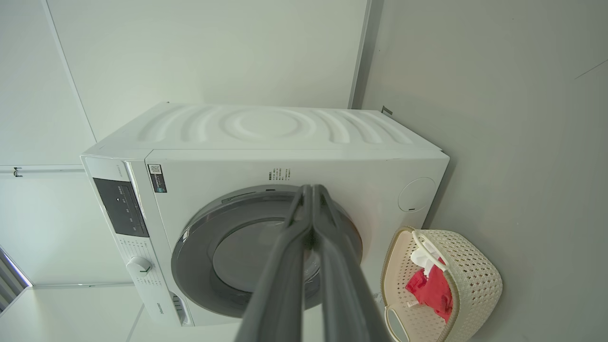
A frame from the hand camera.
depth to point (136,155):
47.6 centimetres.
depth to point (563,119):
36.0 centimetres.
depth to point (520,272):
42.2 centimetres.
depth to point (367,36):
92.6 centimetres.
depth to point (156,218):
53.3 centimetres.
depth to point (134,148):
50.0 centimetres.
